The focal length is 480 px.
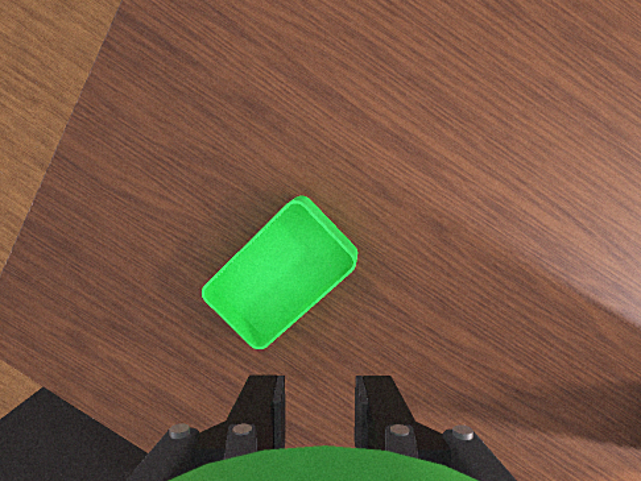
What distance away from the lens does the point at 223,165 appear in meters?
0.407

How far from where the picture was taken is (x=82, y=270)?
1.458ft

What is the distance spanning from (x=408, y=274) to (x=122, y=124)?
27.2 cm

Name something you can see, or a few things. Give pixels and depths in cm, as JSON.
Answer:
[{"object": "tray", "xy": [281, 273], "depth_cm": 41.8}]

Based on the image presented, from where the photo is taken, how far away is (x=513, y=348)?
410 mm

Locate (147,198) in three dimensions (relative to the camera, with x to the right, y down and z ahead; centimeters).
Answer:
(-15.1, -3.7, 42.1)

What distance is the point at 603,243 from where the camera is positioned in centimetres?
38.3

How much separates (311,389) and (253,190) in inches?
7.48

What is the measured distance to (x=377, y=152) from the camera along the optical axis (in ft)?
1.276

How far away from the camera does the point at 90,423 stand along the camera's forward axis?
2.595ft

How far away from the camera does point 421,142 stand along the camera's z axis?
383mm

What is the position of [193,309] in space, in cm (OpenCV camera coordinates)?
(-11.7, 6.3, 43.9)

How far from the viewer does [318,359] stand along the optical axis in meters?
0.435
